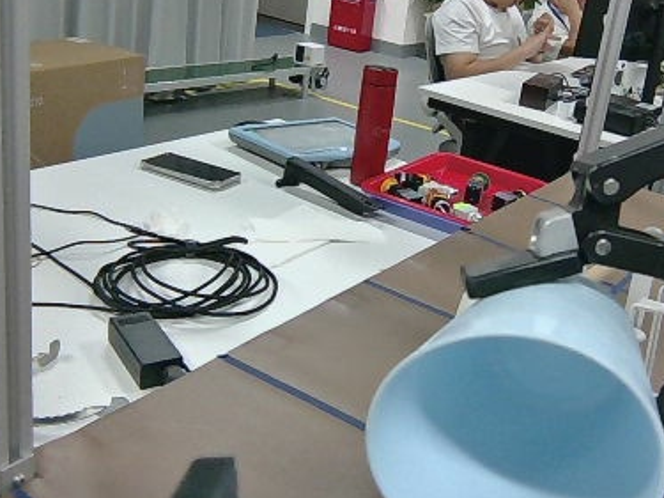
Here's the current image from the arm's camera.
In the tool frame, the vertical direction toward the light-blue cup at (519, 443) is down.
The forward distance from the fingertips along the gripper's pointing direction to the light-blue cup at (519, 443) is 12 cm.
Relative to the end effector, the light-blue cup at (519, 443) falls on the right.
